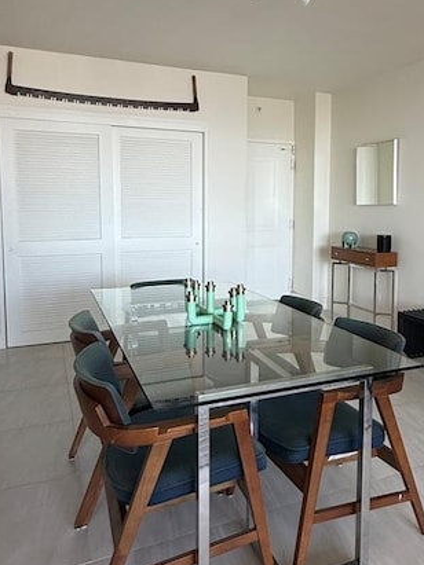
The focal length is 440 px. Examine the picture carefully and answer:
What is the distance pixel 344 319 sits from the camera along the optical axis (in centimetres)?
214

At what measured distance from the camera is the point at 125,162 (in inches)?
166

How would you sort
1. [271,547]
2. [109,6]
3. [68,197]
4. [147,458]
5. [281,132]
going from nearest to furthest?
[147,458], [271,547], [109,6], [68,197], [281,132]

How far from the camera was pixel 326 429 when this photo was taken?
1496 mm

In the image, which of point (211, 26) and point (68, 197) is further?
point (68, 197)

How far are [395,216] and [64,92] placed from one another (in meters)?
3.31

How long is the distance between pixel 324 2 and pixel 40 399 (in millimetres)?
3189

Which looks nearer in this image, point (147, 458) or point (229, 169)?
point (147, 458)

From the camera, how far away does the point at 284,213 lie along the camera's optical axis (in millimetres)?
5556

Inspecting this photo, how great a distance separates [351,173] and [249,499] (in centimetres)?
408

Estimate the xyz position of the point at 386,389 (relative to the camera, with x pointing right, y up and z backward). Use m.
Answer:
(0.67, -0.39, -1.66)

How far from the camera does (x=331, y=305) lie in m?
5.26

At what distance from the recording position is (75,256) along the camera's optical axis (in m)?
4.24

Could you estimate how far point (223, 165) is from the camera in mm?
4484

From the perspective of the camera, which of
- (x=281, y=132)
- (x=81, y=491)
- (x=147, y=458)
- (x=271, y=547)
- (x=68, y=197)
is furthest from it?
(x=281, y=132)

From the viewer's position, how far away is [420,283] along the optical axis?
3.96m

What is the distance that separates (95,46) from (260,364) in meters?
3.24

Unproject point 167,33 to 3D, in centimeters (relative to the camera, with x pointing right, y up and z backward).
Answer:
(-33, 195, -328)

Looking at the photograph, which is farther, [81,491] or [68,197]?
[68,197]

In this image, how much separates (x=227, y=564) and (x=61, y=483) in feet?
3.01

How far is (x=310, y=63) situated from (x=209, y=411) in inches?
142

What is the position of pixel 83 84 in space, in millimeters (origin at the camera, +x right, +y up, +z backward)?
(-1144, 1832, -3962)

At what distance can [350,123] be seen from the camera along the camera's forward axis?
4.68m
